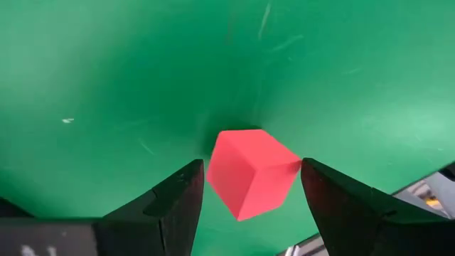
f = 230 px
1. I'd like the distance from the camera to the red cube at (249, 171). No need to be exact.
9 cm.
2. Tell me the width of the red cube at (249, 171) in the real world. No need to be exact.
4 cm.
